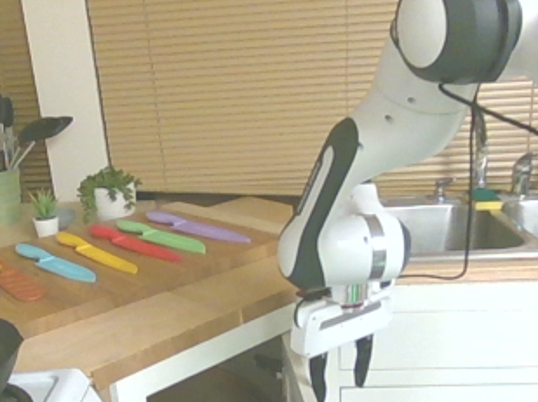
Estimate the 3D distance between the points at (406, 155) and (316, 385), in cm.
45.2
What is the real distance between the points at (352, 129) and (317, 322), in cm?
34.3
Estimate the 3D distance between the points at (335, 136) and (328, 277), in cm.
19.7
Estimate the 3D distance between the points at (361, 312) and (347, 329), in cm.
3.7
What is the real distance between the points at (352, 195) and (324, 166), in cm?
15.8
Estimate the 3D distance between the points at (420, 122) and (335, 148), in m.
0.105
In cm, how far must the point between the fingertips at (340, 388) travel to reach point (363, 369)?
5.0
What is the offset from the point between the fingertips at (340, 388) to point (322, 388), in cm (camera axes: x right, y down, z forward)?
-3.5, -0.6, -4.3
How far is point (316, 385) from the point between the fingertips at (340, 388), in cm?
5.6
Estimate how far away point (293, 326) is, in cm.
103.8
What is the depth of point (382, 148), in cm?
76.7
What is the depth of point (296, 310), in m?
1.019
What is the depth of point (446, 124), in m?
0.738
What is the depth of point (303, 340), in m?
1.025
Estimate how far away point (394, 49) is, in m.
0.716
